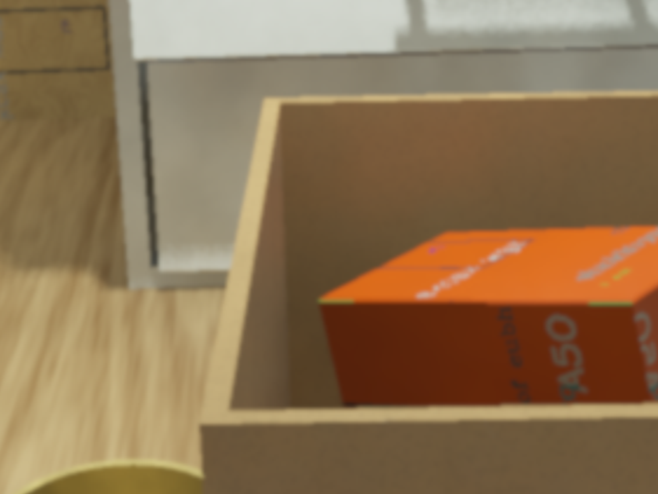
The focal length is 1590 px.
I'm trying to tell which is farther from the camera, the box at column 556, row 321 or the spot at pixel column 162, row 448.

the spot at pixel column 162, row 448

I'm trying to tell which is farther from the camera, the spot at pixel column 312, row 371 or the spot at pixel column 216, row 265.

the spot at pixel column 216, row 265

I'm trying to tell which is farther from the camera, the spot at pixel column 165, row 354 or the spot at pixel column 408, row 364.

the spot at pixel column 165, row 354

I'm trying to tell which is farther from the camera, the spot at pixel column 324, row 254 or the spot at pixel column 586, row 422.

the spot at pixel column 324, row 254

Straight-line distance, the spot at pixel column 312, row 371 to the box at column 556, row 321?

around 0.173 m

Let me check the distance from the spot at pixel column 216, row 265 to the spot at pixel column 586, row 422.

around 0.527 m

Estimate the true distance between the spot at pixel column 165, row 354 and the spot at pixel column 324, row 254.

around 0.210 m

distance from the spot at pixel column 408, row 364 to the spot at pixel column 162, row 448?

around 0.220 m

